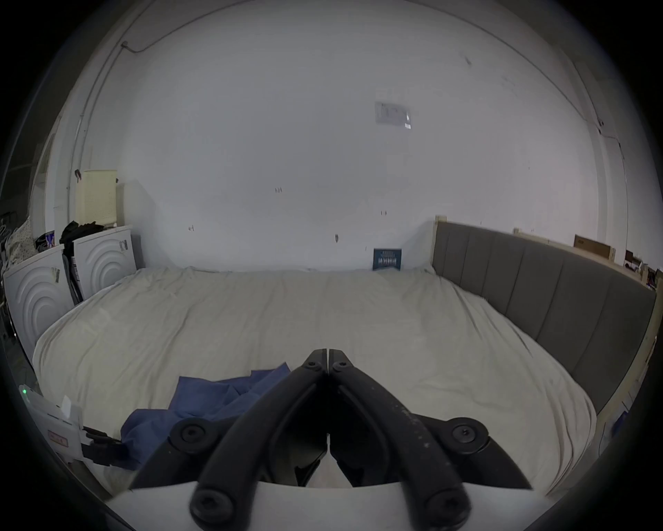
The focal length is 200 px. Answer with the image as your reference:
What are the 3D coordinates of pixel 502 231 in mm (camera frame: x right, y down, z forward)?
(1314, -268, 1114)

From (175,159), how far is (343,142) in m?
1.169

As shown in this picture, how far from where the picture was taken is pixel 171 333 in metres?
0.443

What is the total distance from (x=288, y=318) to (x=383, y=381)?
1.146ft

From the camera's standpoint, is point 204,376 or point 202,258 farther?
point 202,258

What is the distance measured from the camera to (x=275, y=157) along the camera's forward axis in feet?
3.286

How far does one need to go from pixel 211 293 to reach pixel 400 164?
3.937 feet

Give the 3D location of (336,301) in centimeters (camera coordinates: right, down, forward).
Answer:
(1.8, 13.2, 71.3)

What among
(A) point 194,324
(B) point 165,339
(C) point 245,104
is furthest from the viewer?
(C) point 245,104

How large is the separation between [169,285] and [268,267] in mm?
600

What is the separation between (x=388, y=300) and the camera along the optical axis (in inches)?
28.00

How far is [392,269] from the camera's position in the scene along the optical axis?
3.649ft

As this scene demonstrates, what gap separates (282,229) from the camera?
111.5cm

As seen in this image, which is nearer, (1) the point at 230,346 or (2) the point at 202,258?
(1) the point at 230,346

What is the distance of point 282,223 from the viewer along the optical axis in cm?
110.5

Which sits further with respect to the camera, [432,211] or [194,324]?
[432,211]

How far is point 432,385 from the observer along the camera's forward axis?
0.328 metres

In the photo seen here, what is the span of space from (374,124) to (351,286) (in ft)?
3.098

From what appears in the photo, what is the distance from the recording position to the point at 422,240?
3.741ft

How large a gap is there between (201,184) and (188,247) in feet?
1.454

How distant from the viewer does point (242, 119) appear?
91.9 cm

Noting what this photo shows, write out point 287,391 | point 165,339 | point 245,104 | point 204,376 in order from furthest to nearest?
1. point 245,104
2. point 165,339
3. point 204,376
4. point 287,391

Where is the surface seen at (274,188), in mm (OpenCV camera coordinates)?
(-334, -448, 1051)
